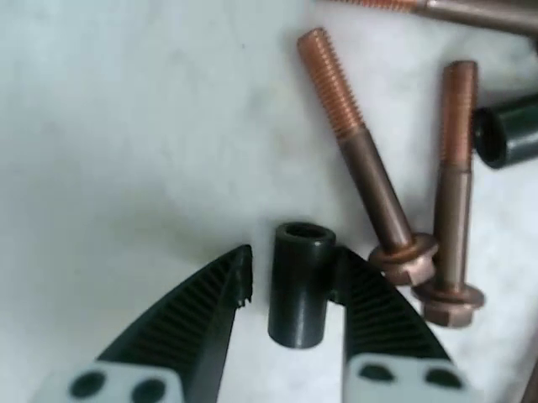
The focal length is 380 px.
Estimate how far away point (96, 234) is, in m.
0.129
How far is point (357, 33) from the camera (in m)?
0.111
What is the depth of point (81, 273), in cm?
13.2
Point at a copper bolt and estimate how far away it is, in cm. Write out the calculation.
Position in the image: (404, 253)
Edges: (298, 50), (419, 283)
Apparent size = sqrt((419 - 298)^2 + (283 - 50)^2) = 263 px
Physical size ≈ 7.9 cm
Depth = focal length * physical size / apparent size = 380 * 7.9 / 263 = 11.4 cm
